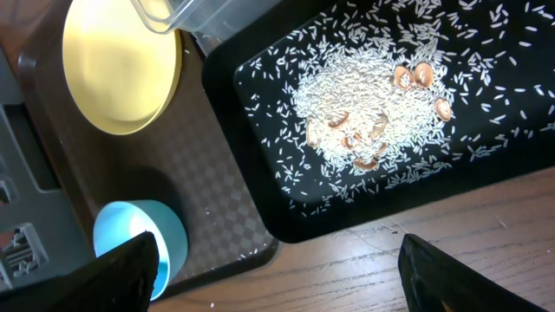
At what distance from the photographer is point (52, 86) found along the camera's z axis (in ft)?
1.33

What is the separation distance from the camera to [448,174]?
22.4 centimetres

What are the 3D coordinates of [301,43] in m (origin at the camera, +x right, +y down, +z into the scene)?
(0.024, -0.102, 0.257)

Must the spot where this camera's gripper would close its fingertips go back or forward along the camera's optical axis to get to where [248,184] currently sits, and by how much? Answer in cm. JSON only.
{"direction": "forward", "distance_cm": 17.7}

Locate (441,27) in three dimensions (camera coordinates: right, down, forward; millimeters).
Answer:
(127, -97, 213)

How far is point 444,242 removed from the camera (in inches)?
9.25

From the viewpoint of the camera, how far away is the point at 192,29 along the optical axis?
0.701 ft

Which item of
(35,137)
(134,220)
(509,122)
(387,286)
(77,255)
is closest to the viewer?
(509,122)

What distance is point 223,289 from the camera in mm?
336

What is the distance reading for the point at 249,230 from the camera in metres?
0.31

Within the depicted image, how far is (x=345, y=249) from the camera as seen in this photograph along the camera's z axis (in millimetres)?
270

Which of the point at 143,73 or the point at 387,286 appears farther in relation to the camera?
the point at 143,73

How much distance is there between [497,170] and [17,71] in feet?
1.99

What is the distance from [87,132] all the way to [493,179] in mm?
462

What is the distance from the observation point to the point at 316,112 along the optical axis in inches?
10.20

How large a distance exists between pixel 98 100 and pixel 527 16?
43.9 centimetres

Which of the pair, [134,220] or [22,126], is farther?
[22,126]

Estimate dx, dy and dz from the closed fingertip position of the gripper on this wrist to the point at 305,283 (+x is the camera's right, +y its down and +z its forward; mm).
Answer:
(32, 99, 197)

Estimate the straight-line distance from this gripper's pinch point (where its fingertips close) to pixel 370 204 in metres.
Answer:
0.18

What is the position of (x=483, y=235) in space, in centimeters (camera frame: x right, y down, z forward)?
(16.7, 6.4, 22.3)

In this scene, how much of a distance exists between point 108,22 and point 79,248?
0.32 meters

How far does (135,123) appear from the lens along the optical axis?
1.124 feet

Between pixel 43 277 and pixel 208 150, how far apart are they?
28.6 cm

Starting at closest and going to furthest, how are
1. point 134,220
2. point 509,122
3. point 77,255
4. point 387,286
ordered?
point 509,122, point 387,286, point 134,220, point 77,255

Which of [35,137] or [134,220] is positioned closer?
[134,220]

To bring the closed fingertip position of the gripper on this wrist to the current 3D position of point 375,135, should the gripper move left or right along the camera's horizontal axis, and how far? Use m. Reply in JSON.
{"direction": "right", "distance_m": 0.087}

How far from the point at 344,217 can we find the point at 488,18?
18.7cm
